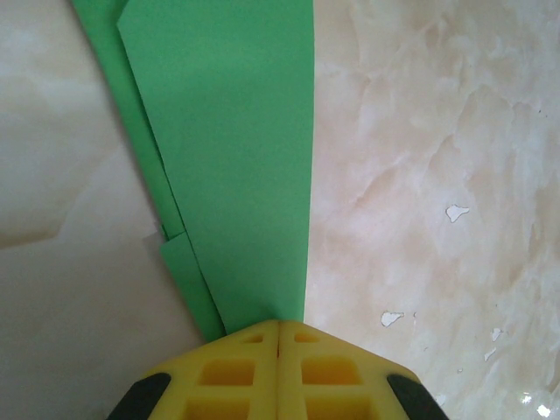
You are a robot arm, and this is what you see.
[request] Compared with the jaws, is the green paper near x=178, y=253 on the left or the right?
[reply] Left, no doubt.
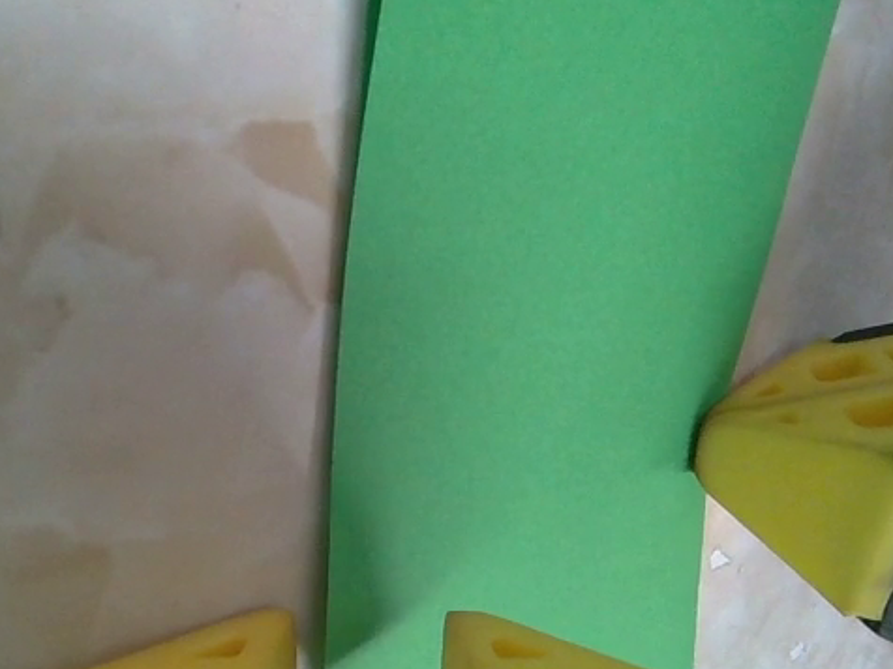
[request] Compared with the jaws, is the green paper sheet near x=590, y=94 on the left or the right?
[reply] Right, no doubt.
